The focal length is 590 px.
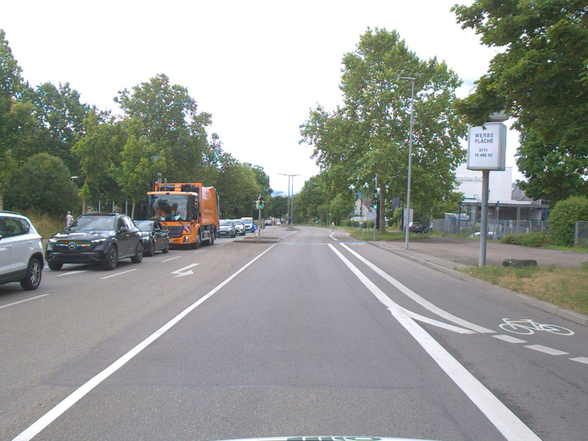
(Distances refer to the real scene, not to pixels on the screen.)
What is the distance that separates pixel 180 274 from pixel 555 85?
10.3 metres

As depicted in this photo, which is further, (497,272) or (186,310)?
(497,272)

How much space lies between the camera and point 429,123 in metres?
47.1

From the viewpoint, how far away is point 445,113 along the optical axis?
51.0 m

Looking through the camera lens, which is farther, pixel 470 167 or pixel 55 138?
pixel 55 138

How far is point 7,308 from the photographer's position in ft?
32.4

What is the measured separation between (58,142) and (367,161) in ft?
90.0

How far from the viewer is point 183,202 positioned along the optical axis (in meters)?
31.2

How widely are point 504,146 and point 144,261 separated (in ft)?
41.5

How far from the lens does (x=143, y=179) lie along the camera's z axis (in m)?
37.3

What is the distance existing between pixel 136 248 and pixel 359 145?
31133 mm

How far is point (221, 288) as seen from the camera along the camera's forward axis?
1291 centimetres

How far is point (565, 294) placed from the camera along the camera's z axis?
10.7 meters

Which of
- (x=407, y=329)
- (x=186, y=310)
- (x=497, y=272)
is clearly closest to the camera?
(x=407, y=329)

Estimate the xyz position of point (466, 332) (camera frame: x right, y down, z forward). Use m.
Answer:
(2.36, 1.45, 8.09)

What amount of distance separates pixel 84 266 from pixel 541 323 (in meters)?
14.4

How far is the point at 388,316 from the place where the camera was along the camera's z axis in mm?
9312

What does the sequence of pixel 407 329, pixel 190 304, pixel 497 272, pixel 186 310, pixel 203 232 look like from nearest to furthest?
1. pixel 407 329
2. pixel 186 310
3. pixel 190 304
4. pixel 497 272
5. pixel 203 232

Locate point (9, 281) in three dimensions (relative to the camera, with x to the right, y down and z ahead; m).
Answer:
(-5.63, 1.16, 11.85)

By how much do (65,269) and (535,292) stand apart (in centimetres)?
1320

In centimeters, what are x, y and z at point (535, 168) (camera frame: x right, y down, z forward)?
(1571, -322, 3833)

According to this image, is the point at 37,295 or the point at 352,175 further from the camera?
the point at 352,175

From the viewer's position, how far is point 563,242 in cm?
3491
